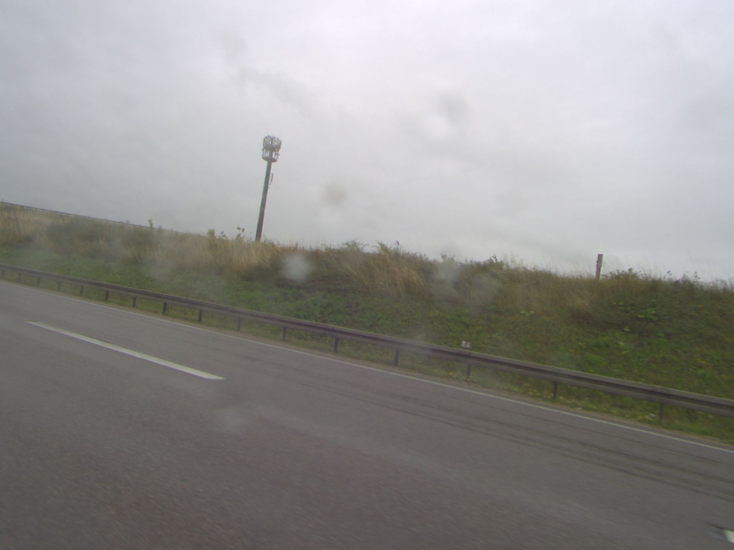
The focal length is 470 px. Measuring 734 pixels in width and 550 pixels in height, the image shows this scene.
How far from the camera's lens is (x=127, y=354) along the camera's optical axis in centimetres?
785

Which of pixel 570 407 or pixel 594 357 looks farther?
pixel 594 357

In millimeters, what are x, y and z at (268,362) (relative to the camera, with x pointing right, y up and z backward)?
(-1932, -1640, -9078)

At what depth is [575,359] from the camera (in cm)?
1288

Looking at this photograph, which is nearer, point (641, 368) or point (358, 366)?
point (358, 366)

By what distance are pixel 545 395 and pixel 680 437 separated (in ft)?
10.2

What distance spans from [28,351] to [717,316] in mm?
15937

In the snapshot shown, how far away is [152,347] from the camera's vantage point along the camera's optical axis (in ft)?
29.2

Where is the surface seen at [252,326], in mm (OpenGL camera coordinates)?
(-4309, -1862, -17512)

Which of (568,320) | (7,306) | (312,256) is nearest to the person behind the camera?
(7,306)

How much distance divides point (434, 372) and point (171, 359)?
20.3 feet

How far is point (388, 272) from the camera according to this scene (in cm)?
1897

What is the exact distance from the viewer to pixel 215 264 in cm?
2337

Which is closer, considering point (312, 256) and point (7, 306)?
point (7, 306)

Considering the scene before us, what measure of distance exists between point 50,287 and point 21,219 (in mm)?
24795

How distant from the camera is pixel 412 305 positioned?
1697 cm

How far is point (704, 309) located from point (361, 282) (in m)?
11.2

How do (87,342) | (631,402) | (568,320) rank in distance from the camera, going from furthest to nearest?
(568,320), (631,402), (87,342)

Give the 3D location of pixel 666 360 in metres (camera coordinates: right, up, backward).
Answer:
(7.81, -2.16, -12.36)

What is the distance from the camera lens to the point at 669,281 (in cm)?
1498

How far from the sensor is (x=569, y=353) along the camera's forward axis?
13148mm

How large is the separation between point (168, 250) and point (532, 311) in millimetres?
20054

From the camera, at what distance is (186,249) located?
2580cm
